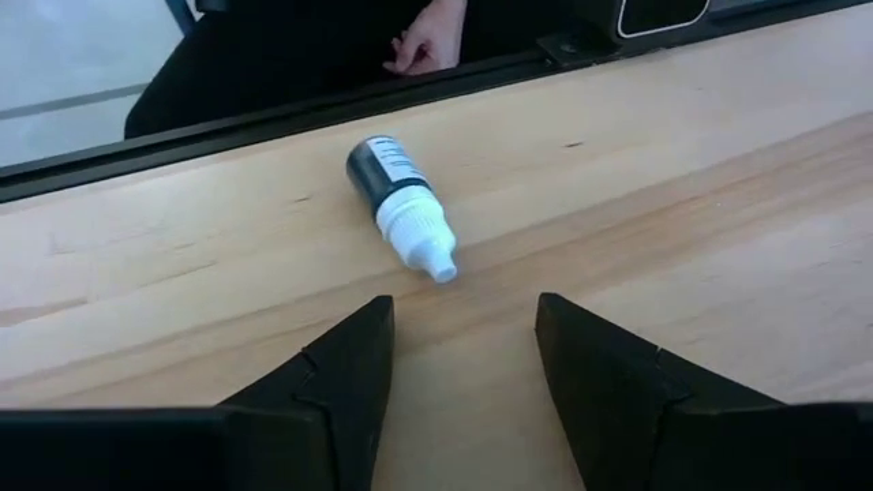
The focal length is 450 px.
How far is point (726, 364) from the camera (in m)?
0.104
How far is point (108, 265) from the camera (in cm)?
12.6
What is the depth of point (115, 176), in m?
0.150
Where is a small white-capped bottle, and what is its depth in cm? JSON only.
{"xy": [389, 182], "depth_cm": 11.3}
